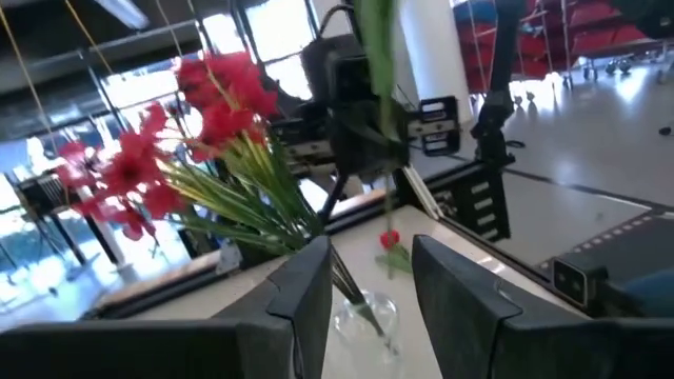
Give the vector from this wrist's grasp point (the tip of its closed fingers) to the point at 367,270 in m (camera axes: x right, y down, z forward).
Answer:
(0.035, 0.112, 0.471)

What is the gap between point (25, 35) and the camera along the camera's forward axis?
355.6 centimetres

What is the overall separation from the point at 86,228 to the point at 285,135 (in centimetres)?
433.1

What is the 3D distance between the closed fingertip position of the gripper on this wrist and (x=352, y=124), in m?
0.212

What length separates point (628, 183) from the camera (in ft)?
6.751

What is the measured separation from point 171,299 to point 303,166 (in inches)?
21.21

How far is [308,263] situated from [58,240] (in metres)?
4.678

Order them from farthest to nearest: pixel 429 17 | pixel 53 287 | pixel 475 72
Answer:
pixel 475 72, pixel 429 17, pixel 53 287

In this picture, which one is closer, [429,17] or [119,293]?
[119,293]

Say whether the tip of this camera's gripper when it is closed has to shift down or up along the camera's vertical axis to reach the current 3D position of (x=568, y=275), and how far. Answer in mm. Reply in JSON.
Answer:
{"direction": "down", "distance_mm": 73}

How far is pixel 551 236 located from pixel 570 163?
3.386ft

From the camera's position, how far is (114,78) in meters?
3.790

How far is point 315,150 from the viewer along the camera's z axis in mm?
325

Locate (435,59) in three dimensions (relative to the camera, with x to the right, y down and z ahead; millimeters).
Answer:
(1212, -1700, 4337)

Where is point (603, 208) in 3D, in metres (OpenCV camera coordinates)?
(1.488, 0.092, 1.905)

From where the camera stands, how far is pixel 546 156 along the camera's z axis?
279.7 cm

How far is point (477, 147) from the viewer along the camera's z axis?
828 millimetres

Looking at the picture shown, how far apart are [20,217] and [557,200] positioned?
4.817 meters

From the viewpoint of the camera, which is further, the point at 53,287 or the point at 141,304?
the point at 53,287

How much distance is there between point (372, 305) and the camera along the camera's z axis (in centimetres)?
34.4

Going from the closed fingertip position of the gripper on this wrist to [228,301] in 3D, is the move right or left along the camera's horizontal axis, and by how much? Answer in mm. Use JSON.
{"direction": "left", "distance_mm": 217}

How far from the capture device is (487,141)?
801 millimetres

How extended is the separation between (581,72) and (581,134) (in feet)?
4.516

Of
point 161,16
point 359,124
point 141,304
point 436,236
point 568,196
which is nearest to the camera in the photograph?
point 359,124

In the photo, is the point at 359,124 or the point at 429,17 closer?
the point at 359,124

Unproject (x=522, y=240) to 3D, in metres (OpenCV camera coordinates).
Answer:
(1.008, 0.265, 1.875)

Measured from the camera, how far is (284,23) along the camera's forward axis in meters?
3.497
